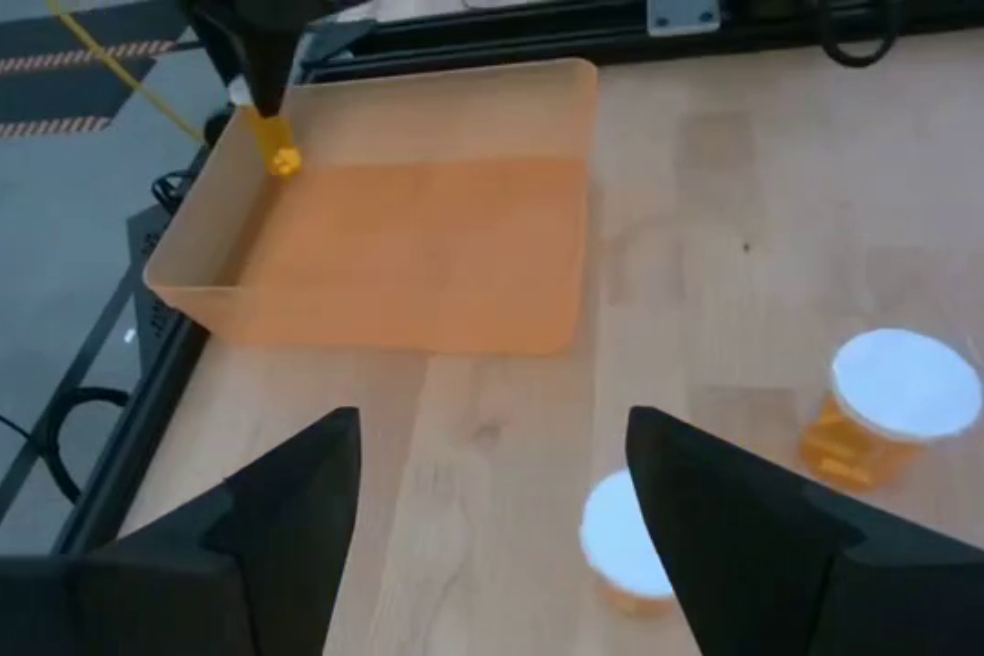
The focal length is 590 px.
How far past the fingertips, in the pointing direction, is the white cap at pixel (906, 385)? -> 9.6 centimeters.
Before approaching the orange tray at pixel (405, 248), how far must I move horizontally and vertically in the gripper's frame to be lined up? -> 3.7 centimeters left, then 2.7 centimeters down.
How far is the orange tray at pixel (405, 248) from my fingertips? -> 30.0 centimeters.
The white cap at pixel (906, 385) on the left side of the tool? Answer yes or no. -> No.
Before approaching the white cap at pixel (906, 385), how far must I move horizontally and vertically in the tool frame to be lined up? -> 15.7 centimeters right, then 3.4 centimeters down.
